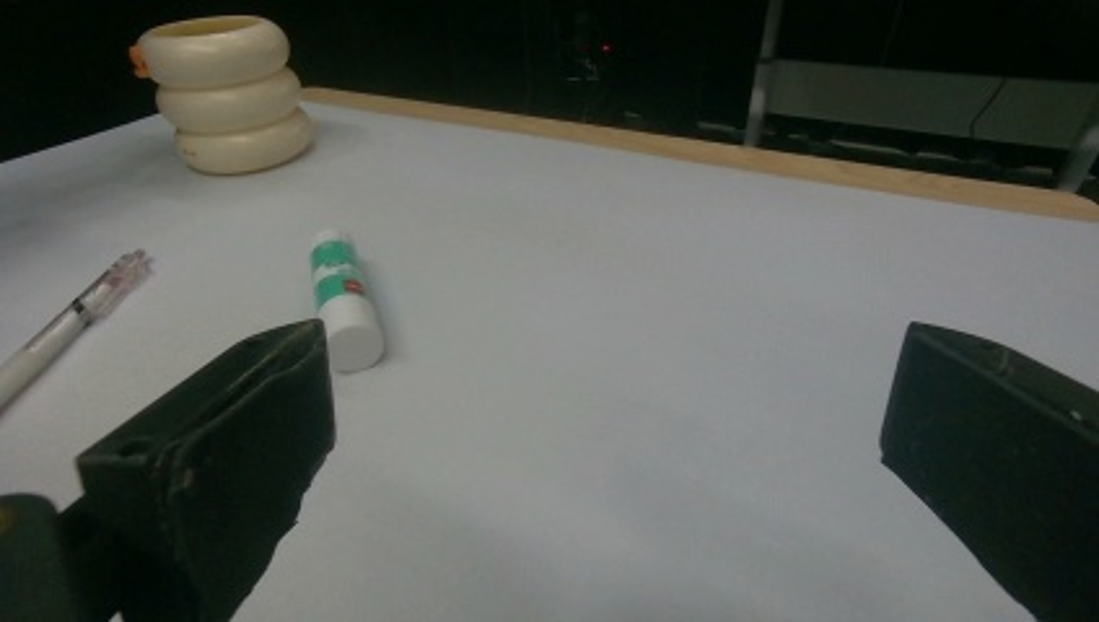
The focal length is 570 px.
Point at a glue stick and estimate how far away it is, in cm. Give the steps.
Position in the image: (346, 301)
Opposite edges: (318, 308), (368, 295)
Size in the image = √((368 − 318)² + (308 − 295)²) = 52 px
Real size ≈ 2.2 cm
Distance = focal length × real size / size in the image = 570 × 2.2 / 52 = 24.1 cm
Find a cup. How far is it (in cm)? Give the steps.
Position in the image: (226, 89)
Opposite edges: (160, 110), (295, 77)
Size in the image = √((295 − 160)² + (110 − 77)²) = 139 px
Real size ≈ 9.8 cm
Distance = focal length × real size / size in the image = 570 × 9.8 / 139 = 40.2 cm
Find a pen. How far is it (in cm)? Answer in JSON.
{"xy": [66, 333], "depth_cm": 27.3}
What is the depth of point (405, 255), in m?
0.329
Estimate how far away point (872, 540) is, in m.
0.178
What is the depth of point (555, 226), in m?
0.348
